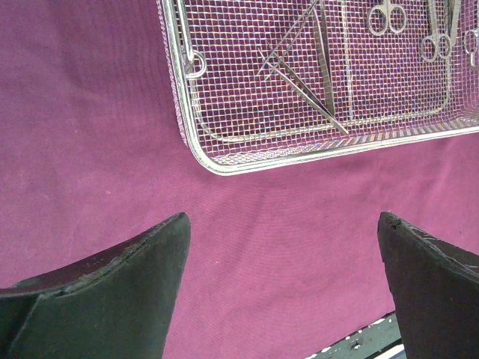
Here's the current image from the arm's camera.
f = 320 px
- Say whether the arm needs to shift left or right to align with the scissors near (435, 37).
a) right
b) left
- a
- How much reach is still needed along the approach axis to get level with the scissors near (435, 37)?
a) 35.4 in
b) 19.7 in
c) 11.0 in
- c
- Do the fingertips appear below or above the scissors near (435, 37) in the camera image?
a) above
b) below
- b
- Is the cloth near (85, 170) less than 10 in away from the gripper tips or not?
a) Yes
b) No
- a
